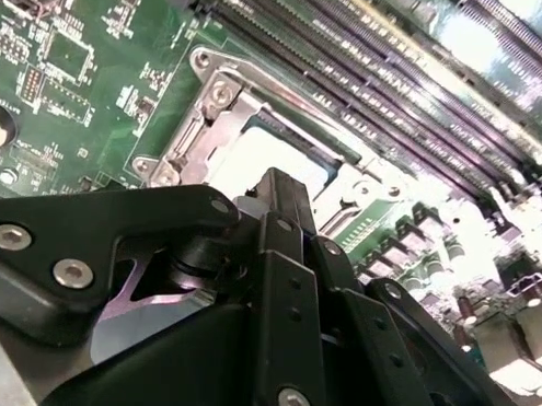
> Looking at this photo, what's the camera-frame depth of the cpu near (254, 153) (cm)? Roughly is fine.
18 cm
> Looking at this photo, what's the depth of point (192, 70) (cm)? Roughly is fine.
17 cm
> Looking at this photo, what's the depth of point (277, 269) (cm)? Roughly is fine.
10 cm
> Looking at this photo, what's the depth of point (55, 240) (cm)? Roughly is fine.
8 cm
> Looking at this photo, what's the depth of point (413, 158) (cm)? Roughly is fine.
18 cm
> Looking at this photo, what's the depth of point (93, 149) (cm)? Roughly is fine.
19 cm
